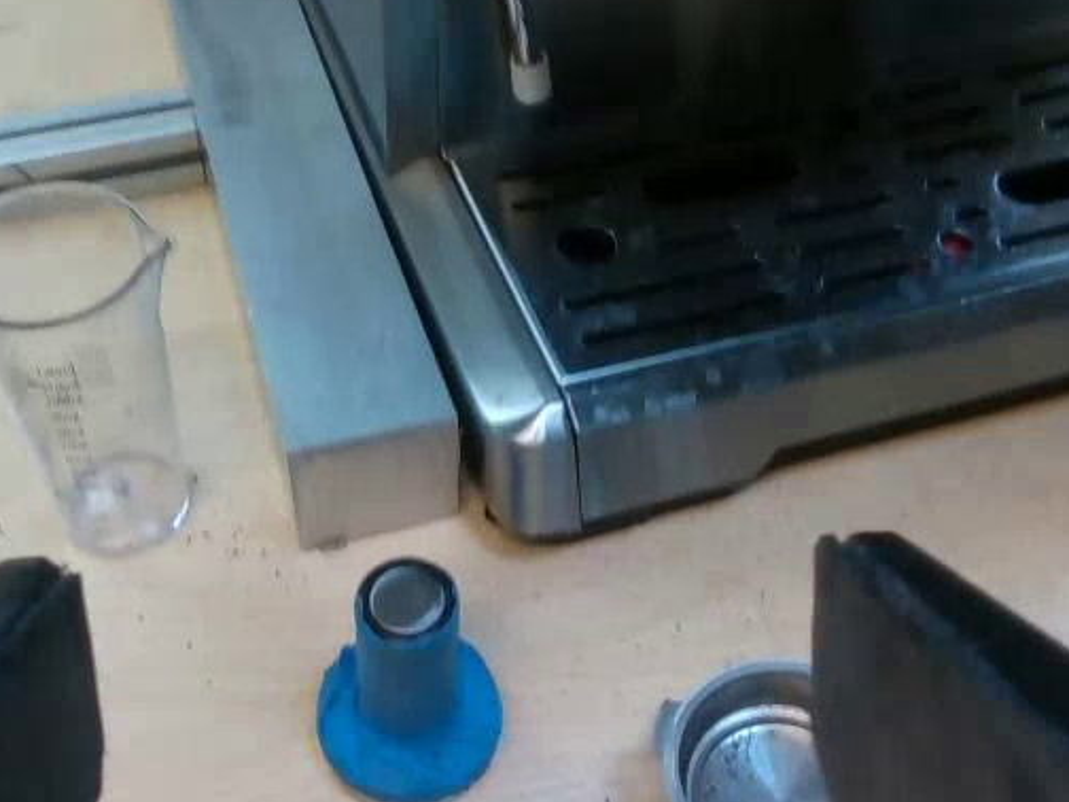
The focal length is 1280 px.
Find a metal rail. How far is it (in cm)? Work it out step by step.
Location: (285, 179)
Edge pixels: (214, 186), (354, 151)
Size in the image = √((354 − 214)² + (186 − 151)²) = 144 px
Actual size ≈ 5.0 cm
Depth = focal length × actual size ÷ size in the image = 1280 × 5.0 ÷ 144 = 44.4 cm
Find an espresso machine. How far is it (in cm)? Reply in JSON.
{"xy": [741, 242], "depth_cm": 40.8}
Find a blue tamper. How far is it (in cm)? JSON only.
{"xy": [408, 692], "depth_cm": 32.2}
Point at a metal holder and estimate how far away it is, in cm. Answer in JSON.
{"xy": [749, 756], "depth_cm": 32.6}
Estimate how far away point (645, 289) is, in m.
0.394
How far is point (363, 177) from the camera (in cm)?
44.0
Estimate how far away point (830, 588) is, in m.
0.115
